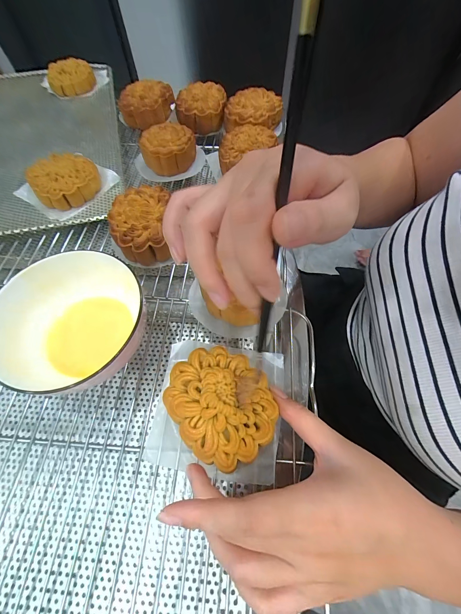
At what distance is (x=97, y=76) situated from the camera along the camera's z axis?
0.516 metres

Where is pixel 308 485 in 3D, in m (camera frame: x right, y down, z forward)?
(0.046, 0.104, 0.156)

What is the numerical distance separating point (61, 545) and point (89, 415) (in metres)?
0.092

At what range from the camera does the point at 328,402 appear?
358mm

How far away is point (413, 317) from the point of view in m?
0.210

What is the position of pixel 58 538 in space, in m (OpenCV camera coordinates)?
(-0.133, 0.179, 0.206)

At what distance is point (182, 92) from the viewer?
1.304 ft

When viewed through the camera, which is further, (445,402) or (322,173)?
(445,402)

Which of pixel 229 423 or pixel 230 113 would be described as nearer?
pixel 229 423

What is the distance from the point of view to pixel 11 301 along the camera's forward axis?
213 millimetres

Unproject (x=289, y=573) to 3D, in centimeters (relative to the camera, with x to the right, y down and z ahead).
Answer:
(3.3, 14.8, 14.8)

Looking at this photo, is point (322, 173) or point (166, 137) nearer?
point (322, 173)

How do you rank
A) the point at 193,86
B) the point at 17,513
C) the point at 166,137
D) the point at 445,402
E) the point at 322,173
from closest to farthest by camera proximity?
the point at 322,173 → the point at 445,402 → the point at 17,513 → the point at 166,137 → the point at 193,86

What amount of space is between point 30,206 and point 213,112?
278 millimetres

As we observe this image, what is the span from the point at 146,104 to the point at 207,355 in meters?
0.405

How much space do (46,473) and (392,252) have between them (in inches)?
13.99

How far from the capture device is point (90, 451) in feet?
0.766

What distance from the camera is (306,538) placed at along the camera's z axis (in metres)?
0.144

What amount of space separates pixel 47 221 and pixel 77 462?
268 millimetres

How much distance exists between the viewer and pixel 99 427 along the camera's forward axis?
0.242 m

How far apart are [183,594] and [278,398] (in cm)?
15.2

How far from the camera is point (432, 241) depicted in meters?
0.206

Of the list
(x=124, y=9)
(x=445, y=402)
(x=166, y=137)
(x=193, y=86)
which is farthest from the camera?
(x=124, y=9)
